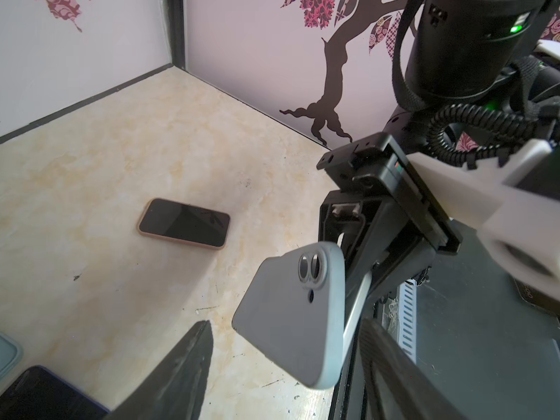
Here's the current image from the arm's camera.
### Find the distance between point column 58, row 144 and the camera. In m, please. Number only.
0.466

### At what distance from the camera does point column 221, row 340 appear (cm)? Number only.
35.9

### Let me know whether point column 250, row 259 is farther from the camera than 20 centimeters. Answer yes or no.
Yes.

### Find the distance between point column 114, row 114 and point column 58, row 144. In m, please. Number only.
0.130

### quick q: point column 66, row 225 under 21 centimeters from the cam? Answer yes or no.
No.

